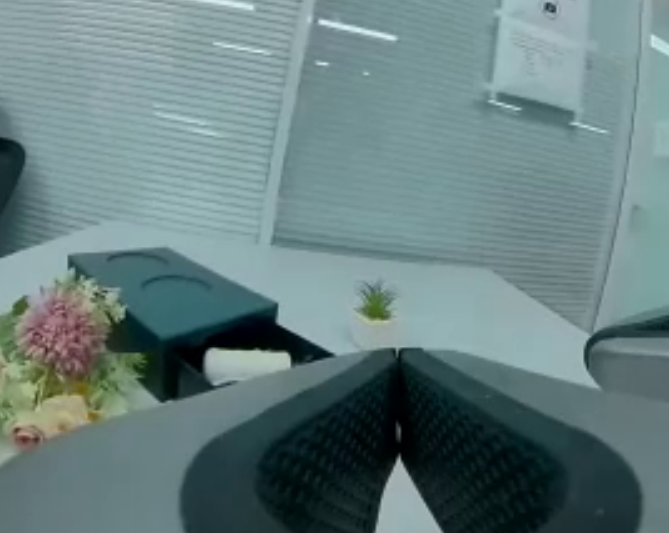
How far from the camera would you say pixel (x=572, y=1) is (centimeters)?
84.6cm
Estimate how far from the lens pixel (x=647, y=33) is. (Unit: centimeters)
88.5cm
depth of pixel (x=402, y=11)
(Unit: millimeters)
850mm
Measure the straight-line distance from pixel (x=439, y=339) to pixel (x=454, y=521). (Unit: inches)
20.2in
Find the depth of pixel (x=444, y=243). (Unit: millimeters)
1049mm
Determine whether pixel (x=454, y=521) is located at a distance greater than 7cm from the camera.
yes
